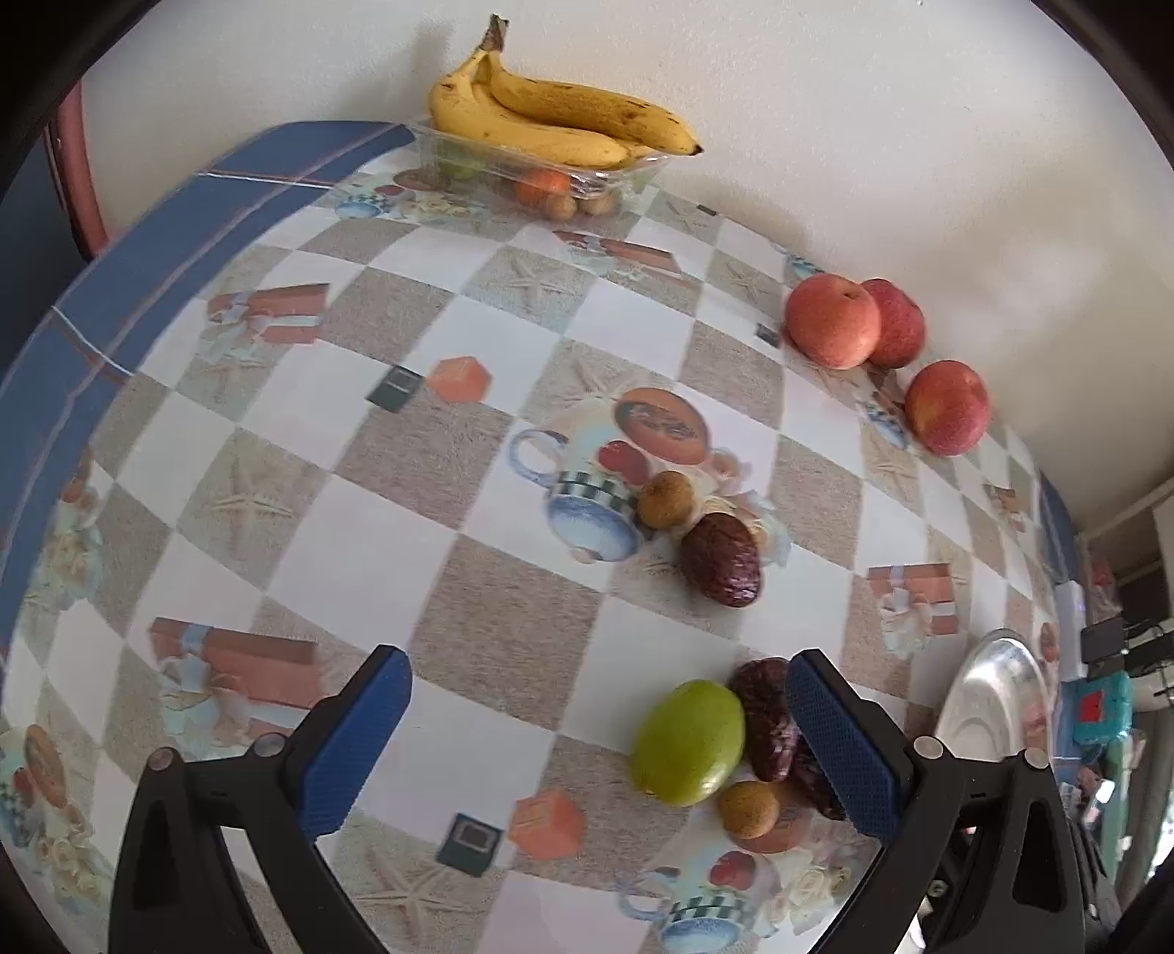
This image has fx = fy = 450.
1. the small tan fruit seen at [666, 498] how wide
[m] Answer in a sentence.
The estimated width of the small tan fruit seen at [666, 498] is 0.026 m.
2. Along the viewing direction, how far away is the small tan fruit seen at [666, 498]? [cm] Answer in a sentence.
The camera is separated from the small tan fruit seen at [666, 498] by 18.6 cm.
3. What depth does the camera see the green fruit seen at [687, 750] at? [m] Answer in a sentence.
The green fruit seen at [687, 750] is at a depth of 0.135 m.
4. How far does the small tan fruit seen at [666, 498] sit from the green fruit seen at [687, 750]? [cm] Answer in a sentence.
From the green fruit seen at [687, 750] to the small tan fruit seen at [666, 498] it is 10.0 cm.
